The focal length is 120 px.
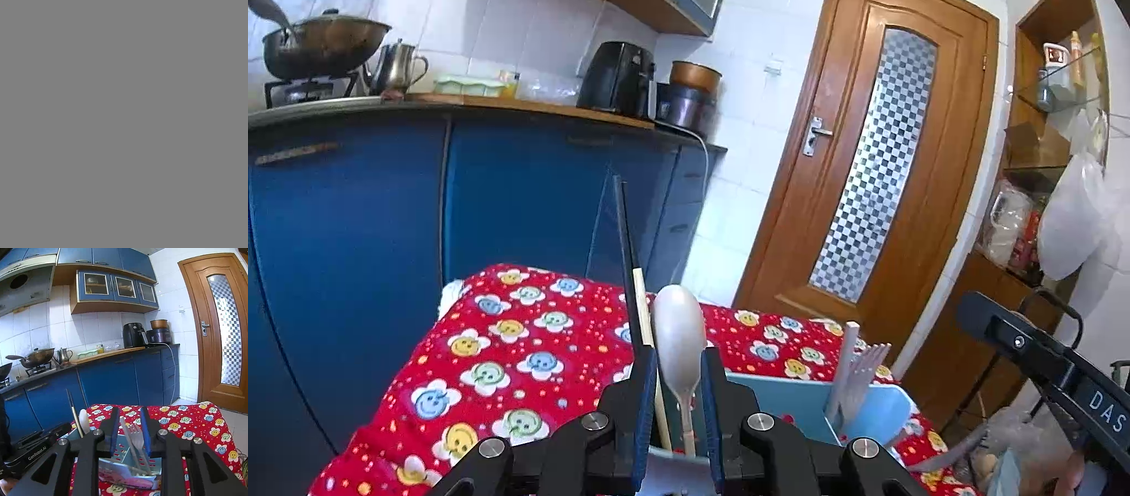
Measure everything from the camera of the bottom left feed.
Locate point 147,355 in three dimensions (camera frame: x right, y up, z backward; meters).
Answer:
(0.221, 0.160, -1.076)

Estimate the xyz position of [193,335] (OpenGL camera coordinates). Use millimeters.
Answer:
(822, 456, -1174)

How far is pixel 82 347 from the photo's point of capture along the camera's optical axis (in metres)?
1.203

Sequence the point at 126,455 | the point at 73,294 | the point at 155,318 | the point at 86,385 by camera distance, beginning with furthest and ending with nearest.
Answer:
1. the point at 155,318
2. the point at 73,294
3. the point at 86,385
4. the point at 126,455

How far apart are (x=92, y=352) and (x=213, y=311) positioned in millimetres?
1413

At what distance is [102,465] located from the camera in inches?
5.67

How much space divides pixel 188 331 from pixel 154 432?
1.473 m

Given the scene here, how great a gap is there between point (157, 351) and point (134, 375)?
1.245 ft

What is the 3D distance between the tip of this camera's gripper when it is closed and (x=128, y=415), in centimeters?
32.5

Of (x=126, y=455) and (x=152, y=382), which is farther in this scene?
(x=152, y=382)

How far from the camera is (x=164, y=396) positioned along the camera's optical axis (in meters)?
1.317

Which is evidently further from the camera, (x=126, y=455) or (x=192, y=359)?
(x=192, y=359)

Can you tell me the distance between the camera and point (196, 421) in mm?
305

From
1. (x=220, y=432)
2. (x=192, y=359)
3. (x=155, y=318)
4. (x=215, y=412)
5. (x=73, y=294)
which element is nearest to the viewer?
(x=220, y=432)

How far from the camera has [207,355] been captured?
1.087 m

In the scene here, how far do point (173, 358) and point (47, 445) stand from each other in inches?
56.76

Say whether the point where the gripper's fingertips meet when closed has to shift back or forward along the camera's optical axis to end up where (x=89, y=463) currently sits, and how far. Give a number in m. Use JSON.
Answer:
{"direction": "back", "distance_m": 0.079}

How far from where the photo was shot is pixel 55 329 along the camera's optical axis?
101.0cm

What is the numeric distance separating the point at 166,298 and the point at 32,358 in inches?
64.63

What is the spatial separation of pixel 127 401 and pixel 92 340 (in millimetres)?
779

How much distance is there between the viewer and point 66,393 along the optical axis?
685 mm

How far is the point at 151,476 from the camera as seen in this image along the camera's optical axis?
0.124 meters

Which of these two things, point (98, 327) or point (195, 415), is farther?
point (98, 327)

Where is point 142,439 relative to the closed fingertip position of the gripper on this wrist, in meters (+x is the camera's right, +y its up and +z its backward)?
(0.024, -0.070, -0.048)

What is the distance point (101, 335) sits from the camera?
1.322 metres

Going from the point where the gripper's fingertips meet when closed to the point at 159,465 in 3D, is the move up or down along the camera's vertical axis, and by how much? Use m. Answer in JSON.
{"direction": "down", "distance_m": 0.147}

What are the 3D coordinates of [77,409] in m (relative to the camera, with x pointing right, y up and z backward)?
(-0.325, -0.252, -0.731)
